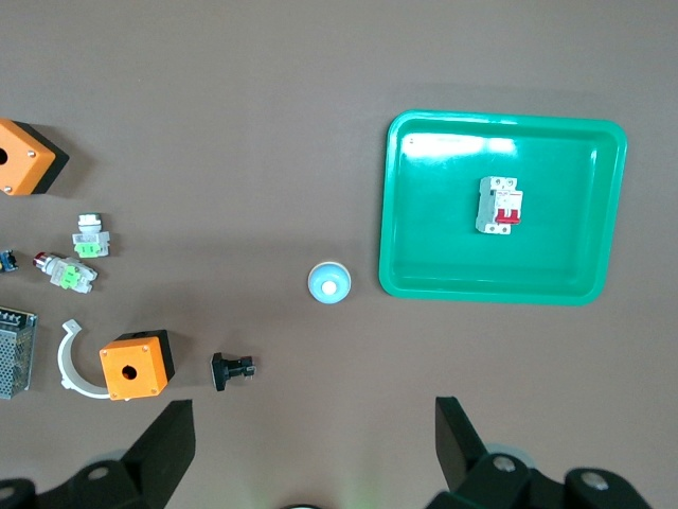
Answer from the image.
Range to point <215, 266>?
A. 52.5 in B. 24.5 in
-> B
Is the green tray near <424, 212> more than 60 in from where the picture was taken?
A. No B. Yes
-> A
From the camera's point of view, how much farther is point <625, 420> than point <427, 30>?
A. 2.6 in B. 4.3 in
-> B
